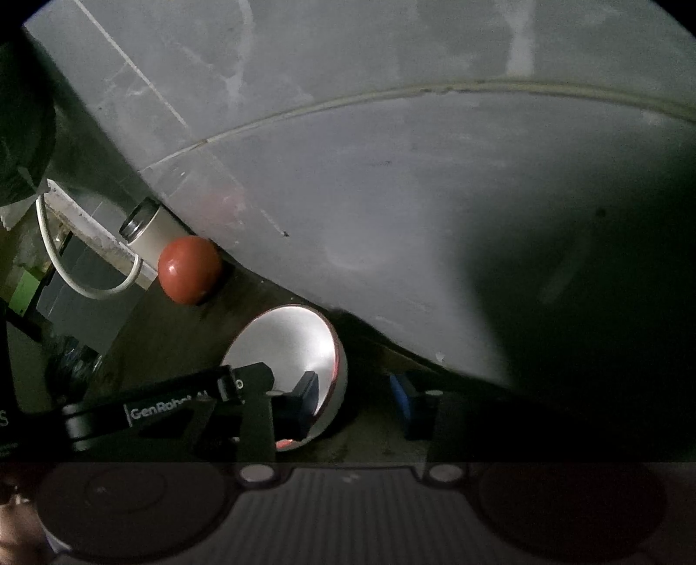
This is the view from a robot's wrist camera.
Depth-wise, of the spot at [366, 438] and the spot at [266, 323], the nearer is the spot at [366, 438].
Along the optical axis, the spot at [154, 351] is offset behind the spot at [514, 275] by 27 cm.
The spot at [312, 322] sits 18 cm from the camera.
Of the spot at [333, 221] and the spot at [483, 555], the shallower in depth is the spot at [483, 555].
